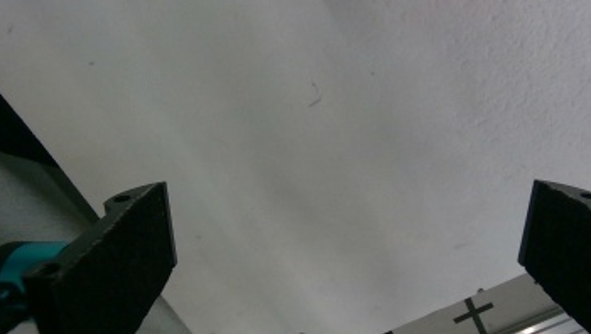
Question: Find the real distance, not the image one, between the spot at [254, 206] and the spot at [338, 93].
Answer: about 54mm

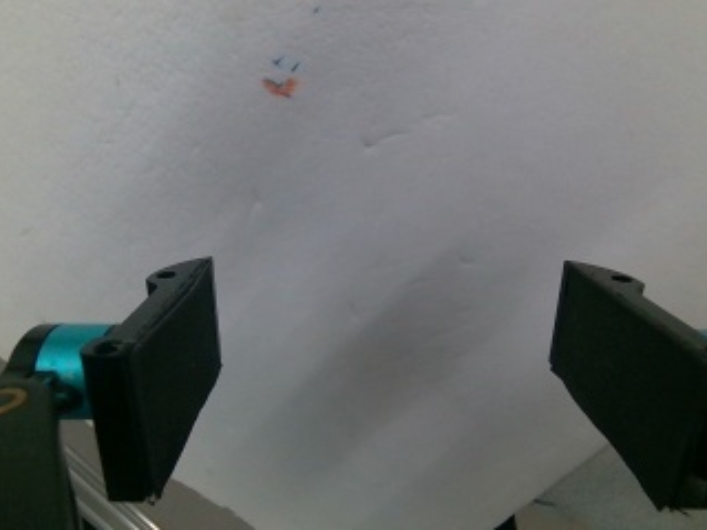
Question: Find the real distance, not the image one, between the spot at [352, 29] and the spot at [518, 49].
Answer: about 46mm

